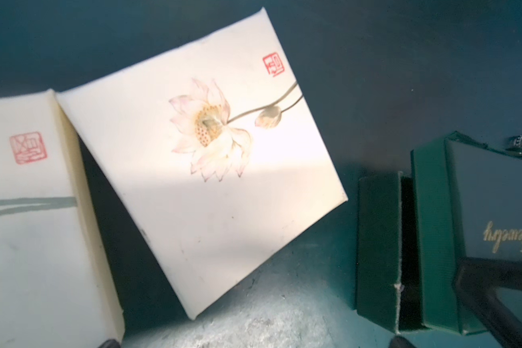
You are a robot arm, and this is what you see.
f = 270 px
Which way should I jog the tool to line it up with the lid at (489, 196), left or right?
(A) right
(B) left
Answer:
A
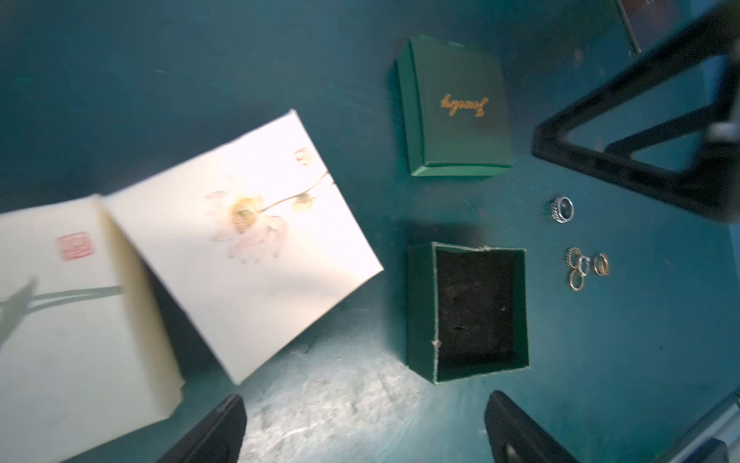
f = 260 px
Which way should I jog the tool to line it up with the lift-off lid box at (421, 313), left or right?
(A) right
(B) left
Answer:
A
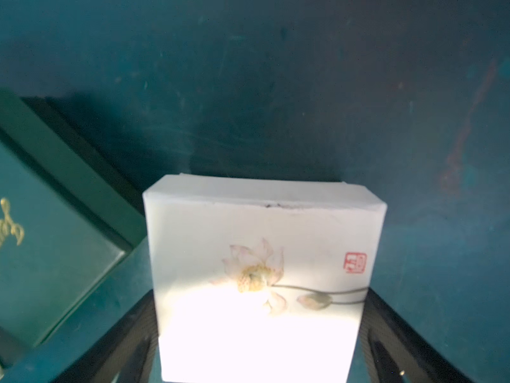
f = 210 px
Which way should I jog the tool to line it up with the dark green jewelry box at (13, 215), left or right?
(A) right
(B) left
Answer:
B
